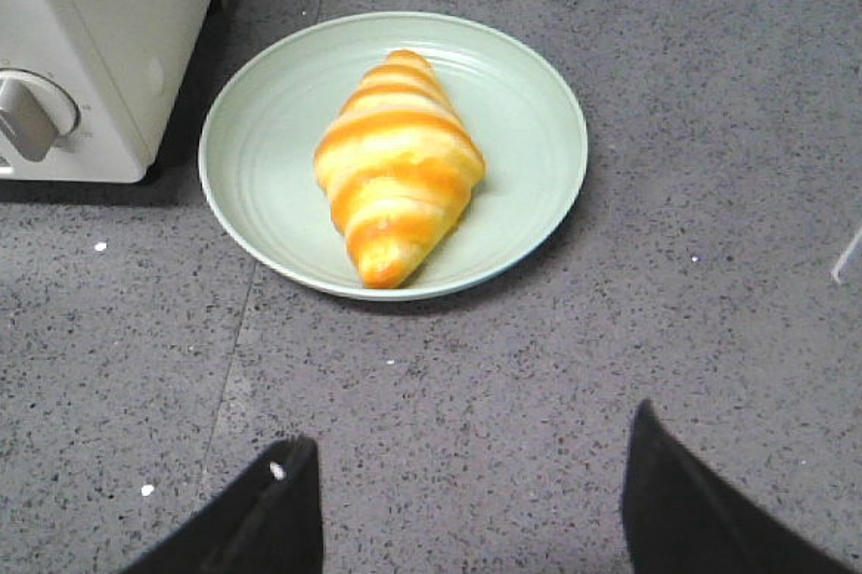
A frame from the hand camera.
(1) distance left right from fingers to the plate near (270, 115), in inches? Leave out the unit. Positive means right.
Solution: -4.2
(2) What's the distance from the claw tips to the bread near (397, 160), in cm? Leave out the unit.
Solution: 23.7
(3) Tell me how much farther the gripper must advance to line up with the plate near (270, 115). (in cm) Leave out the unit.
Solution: 31.0
